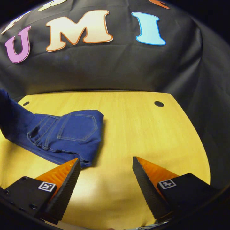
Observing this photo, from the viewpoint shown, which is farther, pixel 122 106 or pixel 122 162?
pixel 122 106

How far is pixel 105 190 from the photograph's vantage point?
0.208 m

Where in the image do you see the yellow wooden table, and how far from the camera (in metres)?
[144,134], 0.373 metres

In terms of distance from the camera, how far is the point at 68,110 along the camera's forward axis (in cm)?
47.5

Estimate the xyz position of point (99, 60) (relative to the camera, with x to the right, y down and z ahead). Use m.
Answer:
(-0.068, -0.312, 0.444)

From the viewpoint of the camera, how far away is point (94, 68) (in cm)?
47.7

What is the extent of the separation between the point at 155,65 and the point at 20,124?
772 mm

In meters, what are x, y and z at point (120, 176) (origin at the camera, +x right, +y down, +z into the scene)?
(0.021, 0.200, 0.247)

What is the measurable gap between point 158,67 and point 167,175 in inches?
22.78

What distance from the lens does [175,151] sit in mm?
308

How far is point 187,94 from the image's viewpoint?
59.3 centimetres

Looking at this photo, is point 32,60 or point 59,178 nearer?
point 59,178

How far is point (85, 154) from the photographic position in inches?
9.81

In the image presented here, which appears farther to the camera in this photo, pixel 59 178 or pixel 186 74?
pixel 186 74

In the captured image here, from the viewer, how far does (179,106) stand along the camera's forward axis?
52.2cm

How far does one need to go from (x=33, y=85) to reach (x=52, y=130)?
46.9cm

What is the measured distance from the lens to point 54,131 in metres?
0.304

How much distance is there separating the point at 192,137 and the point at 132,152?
0.297 m
